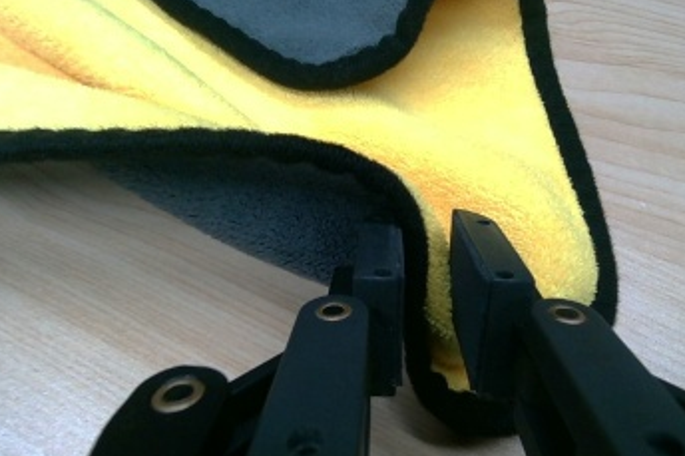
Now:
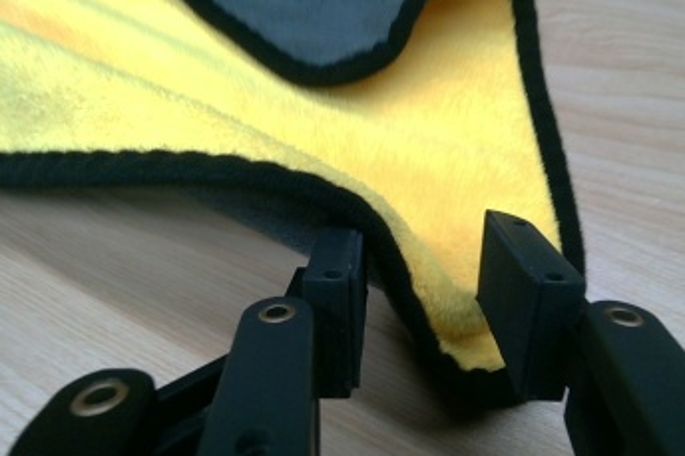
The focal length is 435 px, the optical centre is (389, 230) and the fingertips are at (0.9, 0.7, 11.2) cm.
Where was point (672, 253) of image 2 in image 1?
[657, 261]
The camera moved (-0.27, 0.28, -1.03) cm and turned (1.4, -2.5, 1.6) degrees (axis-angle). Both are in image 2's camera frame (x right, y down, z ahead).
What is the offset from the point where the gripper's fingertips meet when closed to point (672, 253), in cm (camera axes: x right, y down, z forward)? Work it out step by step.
Match in image 1: (657, 261)
Lens distortion: small
Corrected for the turn = (657, 261) rotated by (-1.4, 2.5, -1.6) degrees = (685, 265)
Shift in x = 685 - 672 = 13 px
Pixels from centre = 685 - 389 = 296 px
Depth = (focal length × move right - pixels from centre × move ahead) / shift = (435 × (-0.27) - 296 × (-1.03)) / 13 = (-117.45 - (-304.88)) / 13 = 187.43 / 13 = 14.4 cm
Right of the camera = (x - centre x) × depth / focal length = (672 - 389) × 14.4 / 435 = 9.4 cm
Down from the camera = (y - centre y) × depth / focal length = (253 - 230) × 14.4 / 435 = 0.8 cm
From the fingertips = (right, down, depth) - fingertips = (9.4, 0.8, 14.4) - (0.9, 0.7, 11.2) = (8.5, 0.1, 3.2) cm
Is that point where the fingertips would close? no
